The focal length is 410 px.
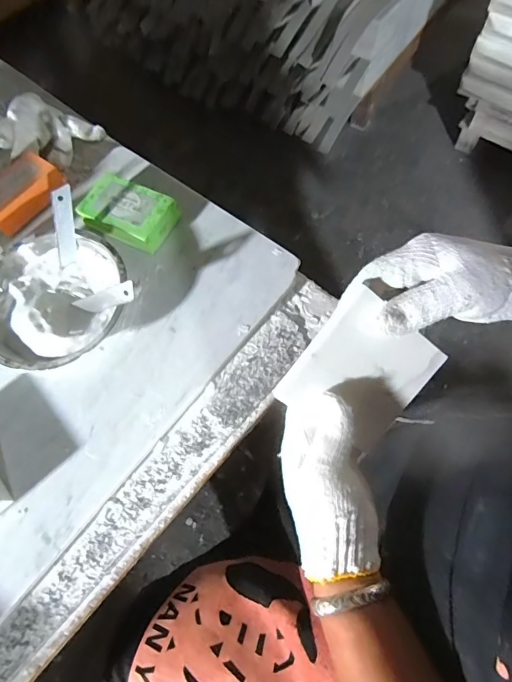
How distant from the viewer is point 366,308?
29.3 centimetres

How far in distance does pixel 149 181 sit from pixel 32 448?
327mm

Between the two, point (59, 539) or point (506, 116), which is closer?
point (59, 539)

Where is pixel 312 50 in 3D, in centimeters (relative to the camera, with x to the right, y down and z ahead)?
(16.7, -86.7, 123.8)

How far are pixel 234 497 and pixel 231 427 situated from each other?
0.794m

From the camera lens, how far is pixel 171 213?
45.0cm

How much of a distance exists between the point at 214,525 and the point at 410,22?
5.530 ft

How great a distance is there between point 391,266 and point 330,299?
15.2 centimetres

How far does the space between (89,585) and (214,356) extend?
225mm

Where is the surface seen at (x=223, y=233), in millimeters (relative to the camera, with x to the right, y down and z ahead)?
(-36, -119, 458)

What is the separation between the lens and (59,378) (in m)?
0.405

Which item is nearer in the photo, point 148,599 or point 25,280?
point 25,280

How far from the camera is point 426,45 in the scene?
5.682 ft

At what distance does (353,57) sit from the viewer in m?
1.315

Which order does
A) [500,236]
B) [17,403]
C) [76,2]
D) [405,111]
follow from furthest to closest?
[76,2] → [405,111] → [500,236] → [17,403]

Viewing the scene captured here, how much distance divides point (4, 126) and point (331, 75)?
1131mm

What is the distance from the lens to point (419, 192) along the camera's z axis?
4.990 ft

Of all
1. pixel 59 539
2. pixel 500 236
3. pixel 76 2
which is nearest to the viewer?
pixel 59 539

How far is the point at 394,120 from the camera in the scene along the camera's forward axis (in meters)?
1.628

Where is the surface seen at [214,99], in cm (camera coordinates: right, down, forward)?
(-15.7, -91.2, 156.4)

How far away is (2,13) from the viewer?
1870 mm

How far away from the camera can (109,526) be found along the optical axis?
1.208 ft

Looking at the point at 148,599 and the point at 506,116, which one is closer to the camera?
the point at 148,599
